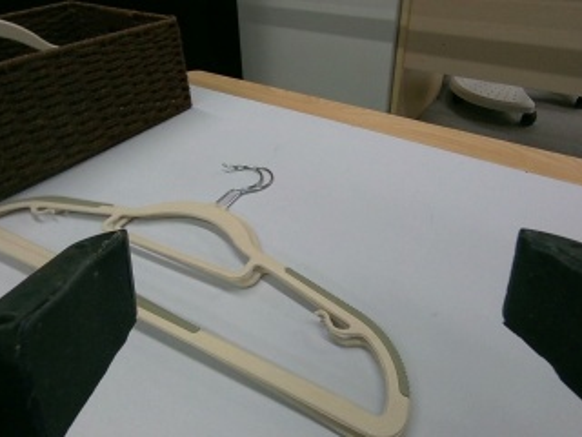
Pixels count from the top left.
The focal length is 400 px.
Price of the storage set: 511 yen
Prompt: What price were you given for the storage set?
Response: 511 yen

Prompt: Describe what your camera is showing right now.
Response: Between two dark gripper fingers, cream-coloured clothes hanging gear with a metal hook lies on a white surface with a wooden edge, near a brown woven container.

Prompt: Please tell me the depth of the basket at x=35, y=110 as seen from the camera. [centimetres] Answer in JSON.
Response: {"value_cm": 39.8}

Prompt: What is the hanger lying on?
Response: The hanger is lying on a white tabletop.

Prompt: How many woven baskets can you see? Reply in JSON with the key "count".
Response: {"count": 1}

